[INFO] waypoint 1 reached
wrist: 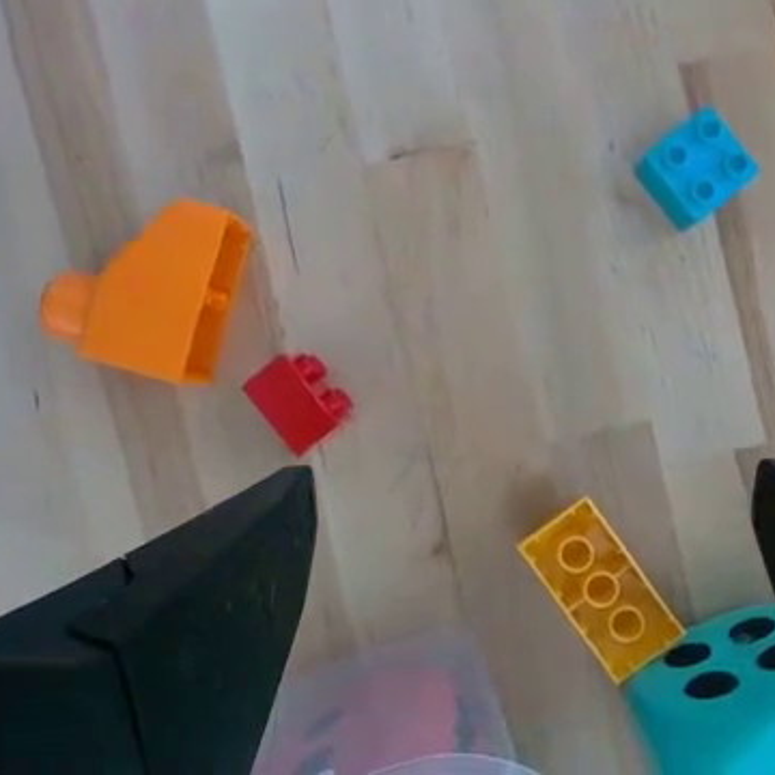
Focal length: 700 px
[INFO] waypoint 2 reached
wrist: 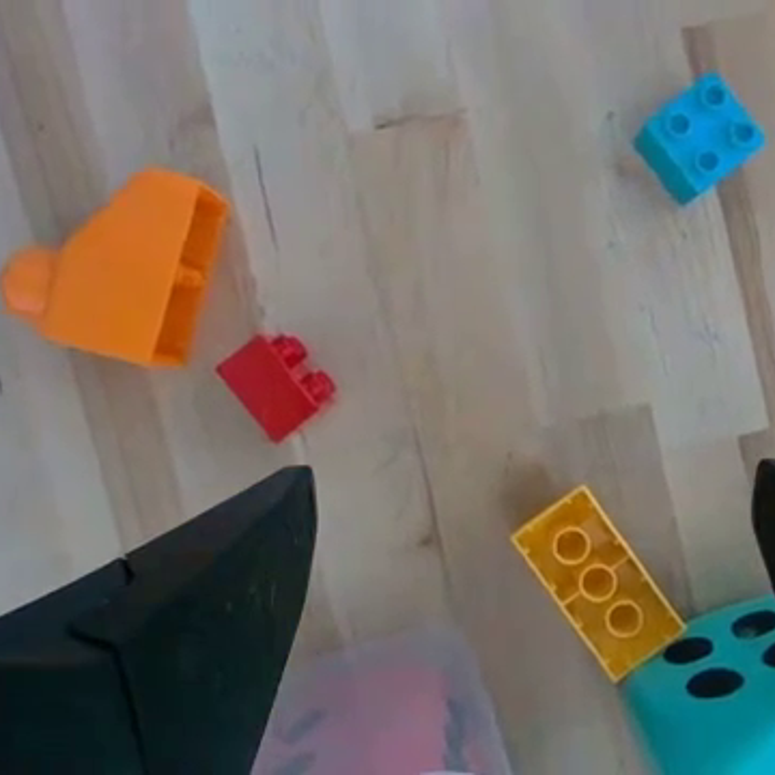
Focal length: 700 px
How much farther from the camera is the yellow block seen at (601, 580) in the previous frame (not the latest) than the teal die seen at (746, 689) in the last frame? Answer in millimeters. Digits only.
53
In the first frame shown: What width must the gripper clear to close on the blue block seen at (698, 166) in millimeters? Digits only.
37
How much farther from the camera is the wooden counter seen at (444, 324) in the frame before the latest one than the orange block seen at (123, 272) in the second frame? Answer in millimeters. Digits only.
52
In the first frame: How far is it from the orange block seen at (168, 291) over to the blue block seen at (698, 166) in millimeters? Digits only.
197
